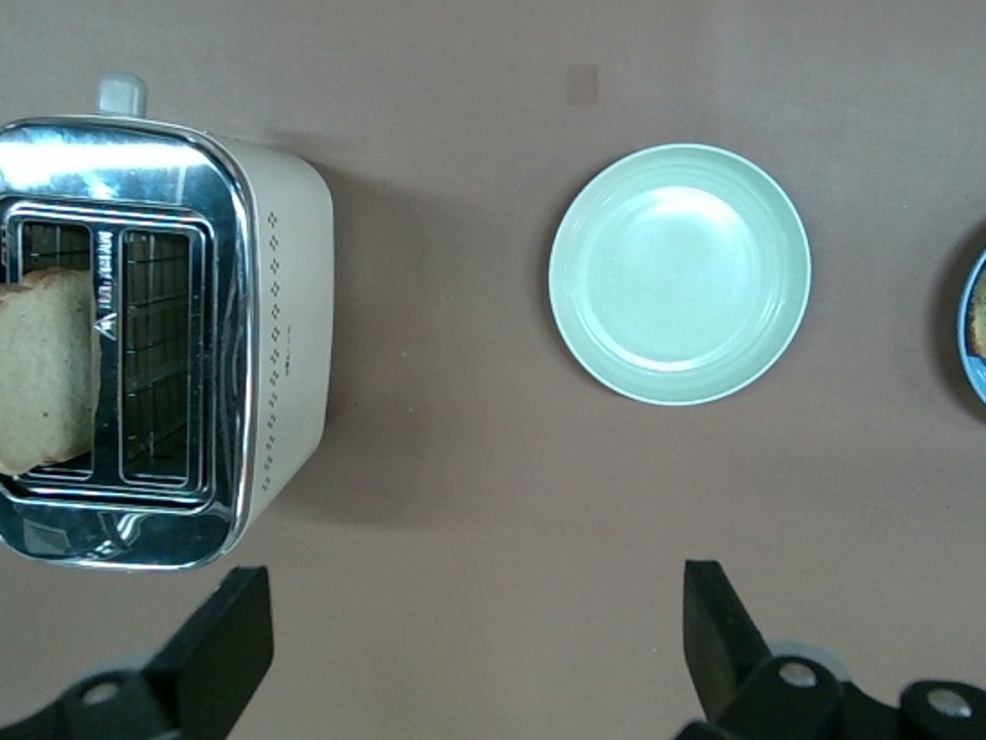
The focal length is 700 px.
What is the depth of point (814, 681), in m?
0.10
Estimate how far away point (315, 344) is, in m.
0.49
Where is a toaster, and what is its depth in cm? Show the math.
Location: (198, 231)
Endpoints: (148, 121), (148, 568)
Size in pixels = 568 - 121 = 447 px
Physical size ≈ 24.4 cm
Distance = focal length * physical size / size in pixels = 700 * 24.4 / 447 = 38.2 cm
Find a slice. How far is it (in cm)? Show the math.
Location: (22, 353)
Endpoints: (21, 281), (21, 472)
Size in pixels = 472 - 281 = 191 px
Physical size ≈ 9.7 cm
Distance = focal length * physical size / size in pixels = 700 * 9.7 / 191 = 35.5 cm
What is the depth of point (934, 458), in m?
0.58
